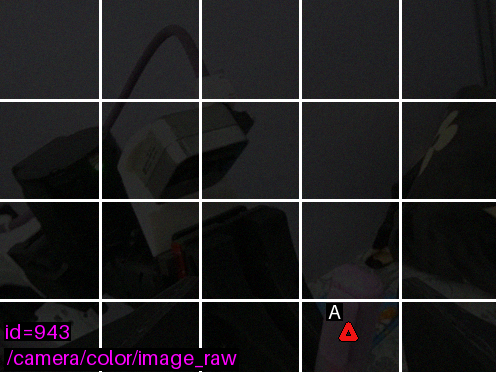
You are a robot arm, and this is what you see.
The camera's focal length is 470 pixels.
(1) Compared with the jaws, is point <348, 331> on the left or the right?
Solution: Right, judging by the image.
